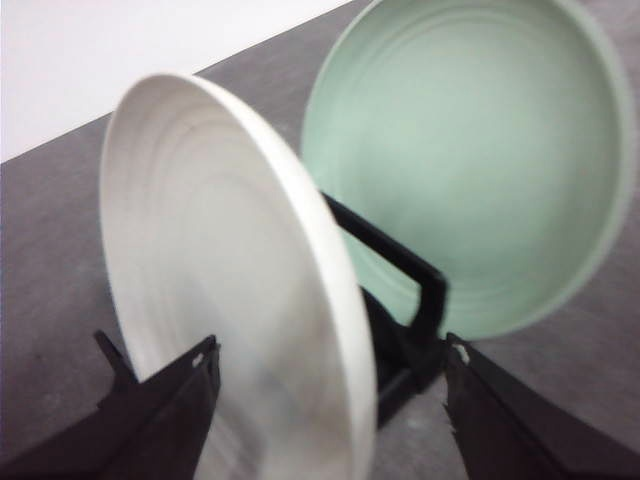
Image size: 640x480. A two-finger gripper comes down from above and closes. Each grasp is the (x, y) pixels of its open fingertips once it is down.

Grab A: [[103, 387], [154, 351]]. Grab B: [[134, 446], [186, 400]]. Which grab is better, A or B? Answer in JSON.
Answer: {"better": "A", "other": "misses"}

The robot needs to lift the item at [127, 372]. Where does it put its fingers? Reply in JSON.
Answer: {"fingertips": [[108, 393], [158, 360]]}

